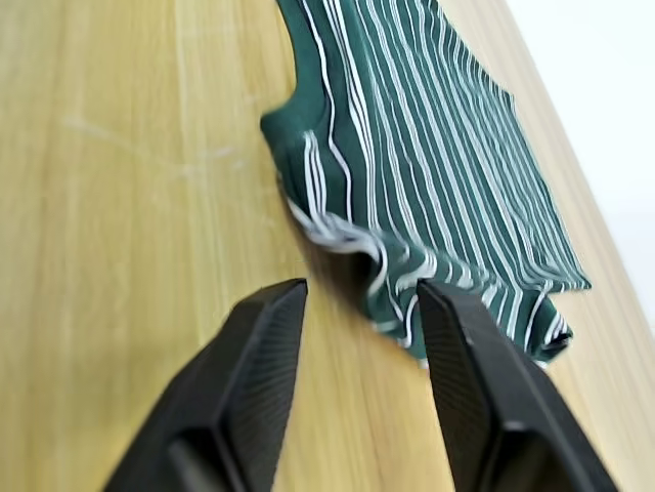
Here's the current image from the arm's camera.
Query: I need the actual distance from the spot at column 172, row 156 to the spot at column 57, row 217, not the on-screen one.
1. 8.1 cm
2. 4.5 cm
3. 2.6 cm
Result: 2.
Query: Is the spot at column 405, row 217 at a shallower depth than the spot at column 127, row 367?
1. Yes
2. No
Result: 2.
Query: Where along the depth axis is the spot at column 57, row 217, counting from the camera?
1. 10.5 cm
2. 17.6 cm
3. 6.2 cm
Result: 1.
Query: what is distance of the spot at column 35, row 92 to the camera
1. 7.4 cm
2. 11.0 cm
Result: 2.
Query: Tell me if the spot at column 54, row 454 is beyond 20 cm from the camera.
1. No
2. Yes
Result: 1.
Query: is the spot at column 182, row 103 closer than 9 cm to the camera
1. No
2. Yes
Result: 1.
